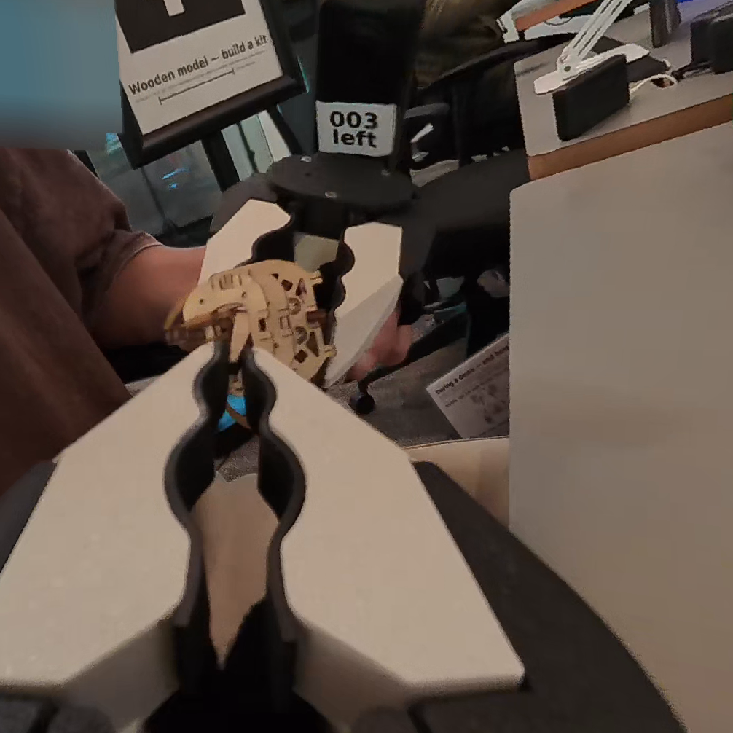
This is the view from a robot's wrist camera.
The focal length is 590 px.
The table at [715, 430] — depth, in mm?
That's 302 millimetres.
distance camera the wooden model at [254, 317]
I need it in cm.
16.3 centimetres or so.
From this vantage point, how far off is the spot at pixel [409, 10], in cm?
25.8 centimetres, roughly.
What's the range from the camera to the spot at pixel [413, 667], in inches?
Roughly 2.6 inches.
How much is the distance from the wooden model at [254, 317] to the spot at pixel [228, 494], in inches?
About 11.6 inches.
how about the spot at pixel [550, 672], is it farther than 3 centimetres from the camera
Yes.
